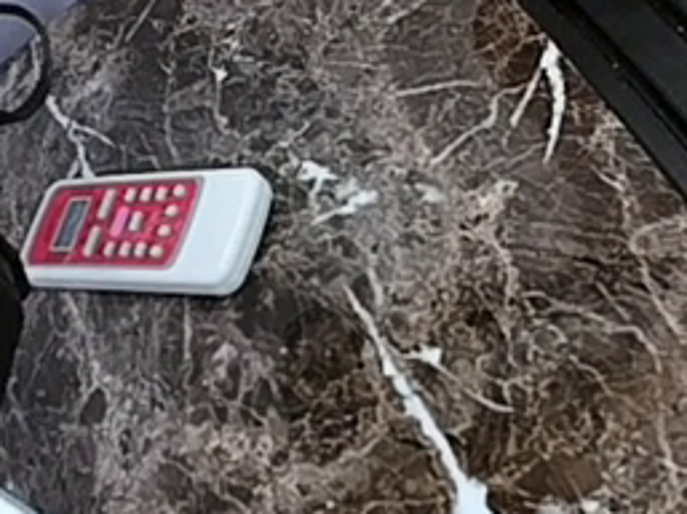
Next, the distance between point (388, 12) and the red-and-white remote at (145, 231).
The red-and-white remote at (145, 231) lies at a distance from point (388, 12) of about 145 mm.
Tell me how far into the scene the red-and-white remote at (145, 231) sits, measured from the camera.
From where the picture was taken, the red-and-white remote at (145, 231) is about 388 mm away.
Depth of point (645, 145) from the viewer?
Point (645, 145) sits 313 mm from the camera.
